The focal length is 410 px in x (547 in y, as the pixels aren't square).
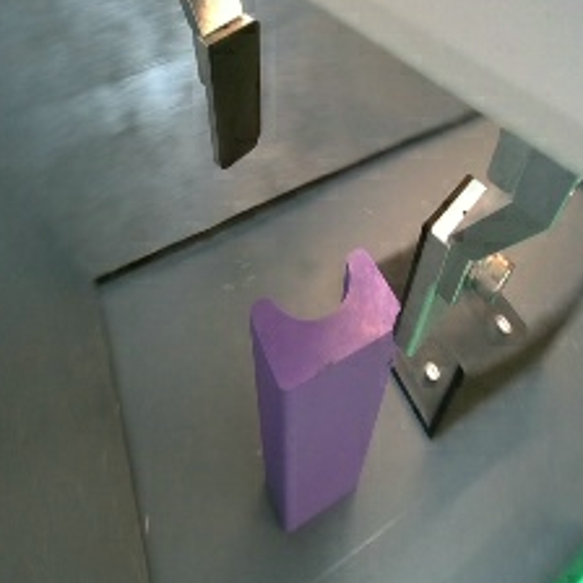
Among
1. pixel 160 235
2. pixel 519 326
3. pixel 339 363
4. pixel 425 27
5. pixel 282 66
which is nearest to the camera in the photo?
pixel 425 27

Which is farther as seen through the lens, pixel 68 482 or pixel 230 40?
pixel 68 482

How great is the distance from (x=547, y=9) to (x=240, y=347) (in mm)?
301

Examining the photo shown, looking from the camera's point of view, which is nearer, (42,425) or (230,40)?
(230,40)

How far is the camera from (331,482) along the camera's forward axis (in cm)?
25.1

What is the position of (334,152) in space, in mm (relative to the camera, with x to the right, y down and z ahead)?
(45, -110, 432)

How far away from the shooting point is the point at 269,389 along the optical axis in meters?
0.177

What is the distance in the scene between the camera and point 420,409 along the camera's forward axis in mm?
308

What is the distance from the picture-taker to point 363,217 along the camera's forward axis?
0.415 m

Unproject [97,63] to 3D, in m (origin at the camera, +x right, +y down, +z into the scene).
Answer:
(-0.169, -0.149, 0.356)

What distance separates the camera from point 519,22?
0.061 m

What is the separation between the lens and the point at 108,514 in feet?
0.831

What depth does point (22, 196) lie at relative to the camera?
1.121 feet

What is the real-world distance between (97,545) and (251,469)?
104 mm

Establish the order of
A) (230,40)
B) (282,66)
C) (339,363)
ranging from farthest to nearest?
(282,66) > (339,363) > (230,40)

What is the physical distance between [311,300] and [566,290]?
0.767 ft

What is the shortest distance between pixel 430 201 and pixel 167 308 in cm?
27.5

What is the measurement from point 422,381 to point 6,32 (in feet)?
1.304

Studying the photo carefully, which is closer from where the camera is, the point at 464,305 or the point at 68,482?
the point at 68,482

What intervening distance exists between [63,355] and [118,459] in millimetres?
71

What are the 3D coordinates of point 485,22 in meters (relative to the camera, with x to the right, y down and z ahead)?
(0.030, -0.032, 0.064)

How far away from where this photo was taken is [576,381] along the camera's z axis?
0.327m

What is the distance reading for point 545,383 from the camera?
32.5cm
